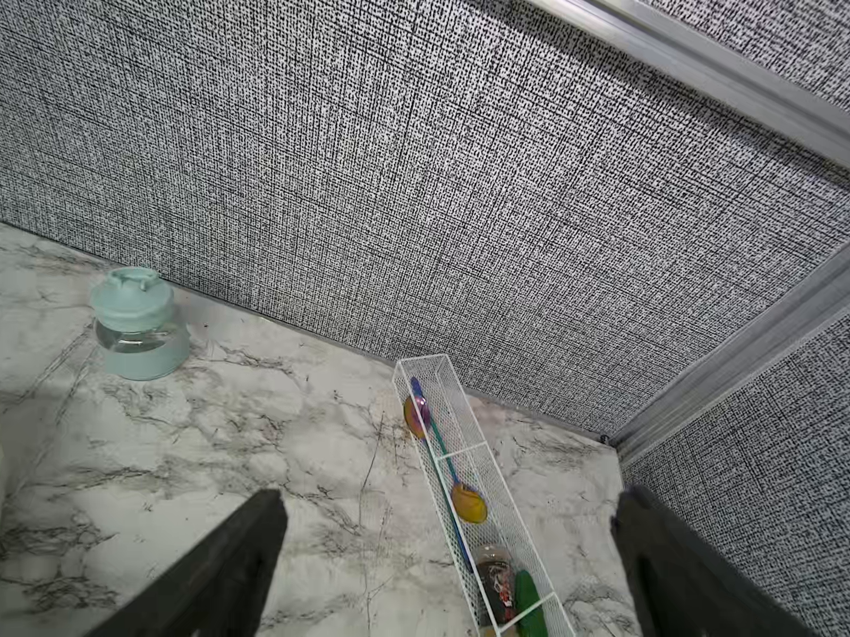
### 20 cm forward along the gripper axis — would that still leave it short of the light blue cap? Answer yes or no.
yes

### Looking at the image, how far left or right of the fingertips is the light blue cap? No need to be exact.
About 34 cm to the left, I think.

